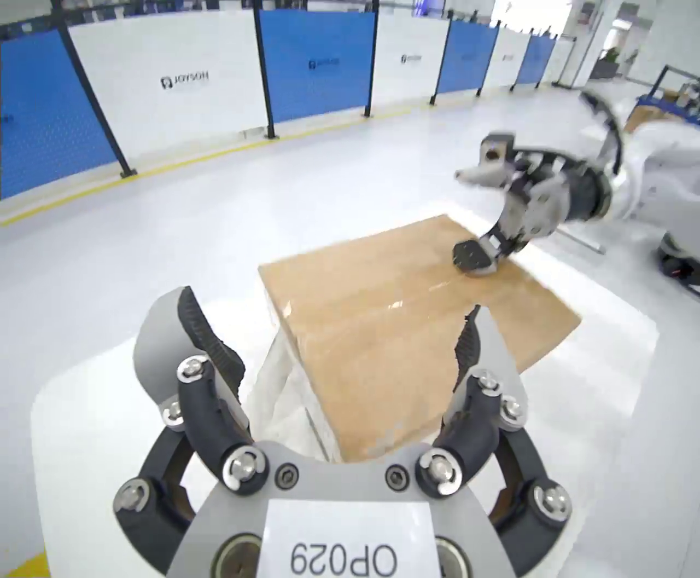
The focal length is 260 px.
Q: Point (255, 49) and point (501, 110): distance? Give it in m. Digits only.
A: 3.66
Q: Measure how far the box at (404, 306) and point (268, 107) are from each other. Give it in m. Digits only.
A: 3.10
Q: Does point (249, 397) lie farther from the camera than the box at (404, 306)? (yes/no)
A: Yes
Q: At what distance from the camera does point (255, 49) appear? Give it in m. Digits only.
A: 2.21
Q: Which object, point (150, 376) or point (268, 107), has more distance to the camera?
A: point (268, 107)
Q: Report the depth value at point (470, 218). Give it in m. Digits only.
A: 0.71
Q: What's the depth to point (275, 145)? Give it in m. Digits only.
A: 2.64
